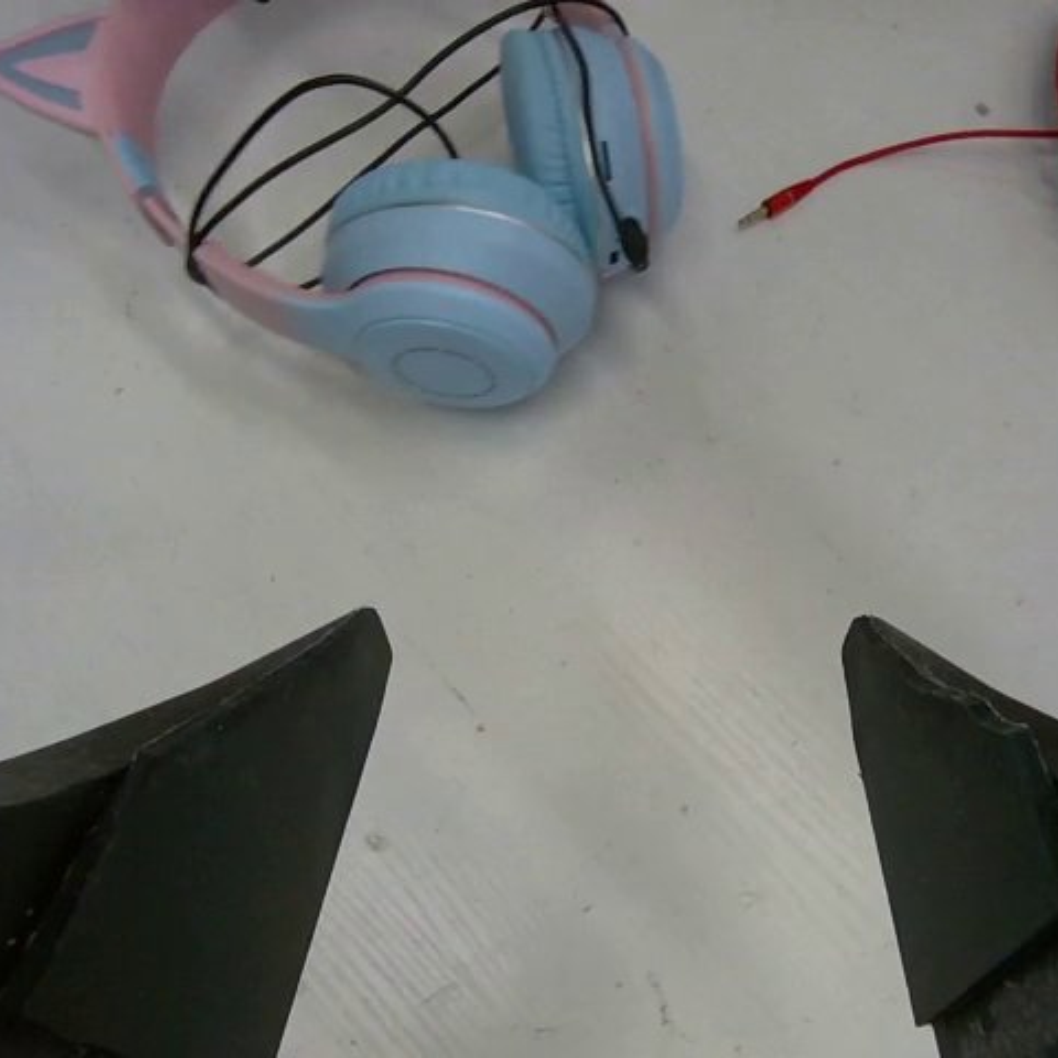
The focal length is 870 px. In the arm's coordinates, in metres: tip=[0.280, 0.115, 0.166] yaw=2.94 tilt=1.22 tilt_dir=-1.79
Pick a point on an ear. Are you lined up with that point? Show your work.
Ear: at (40, 67)
Where the gripper would land if lowered vertically: (602, 736)
Gap right in the picture ~ -0.193 m
Gap up in the picture ~ 0.206 m
Picture right, in the arm's axes = (cos(yaw), sin(yaw)) = (cos(2.94), sin(2.94)) = (-0.980, 0.200)
Picture up, in the arm's axes = (-sin(yaw), cos(yaw)) = (-0.200, -0.980)
Move = gap right * picture right + gap up * picture up = -0.193 * (-0.980, 0.200) + 0.206 * (-0.200, -0.980) = (0.148, -0.240) m
Target = tip + move = (0.280, 0.115) + (0.148, -0.240) = (0.428, -0.125) m
Length of the move = sqrt(0.148**2 + (-0.240)**2) = 0.282 m
Lined up (within 0.02 m)? 0.282 >= 0.02, so no
